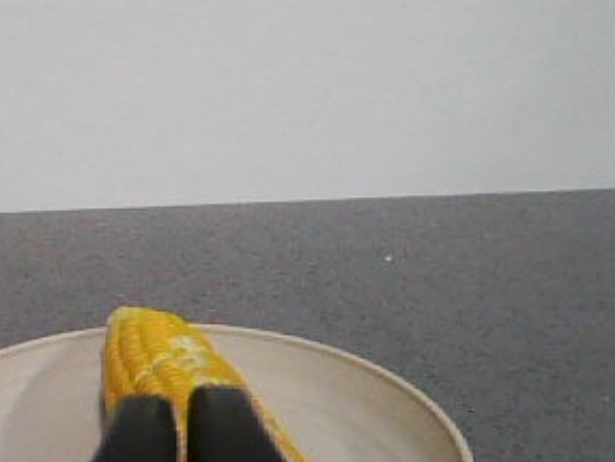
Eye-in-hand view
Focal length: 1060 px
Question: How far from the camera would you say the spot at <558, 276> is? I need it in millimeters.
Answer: around 594 mm

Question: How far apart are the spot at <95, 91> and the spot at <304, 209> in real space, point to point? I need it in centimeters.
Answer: around 15.4 cm

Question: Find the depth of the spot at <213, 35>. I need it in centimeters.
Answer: around 66.8 cm

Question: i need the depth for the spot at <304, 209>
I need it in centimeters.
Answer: around 68.6 cm

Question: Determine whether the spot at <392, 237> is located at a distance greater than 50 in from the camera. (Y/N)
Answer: N

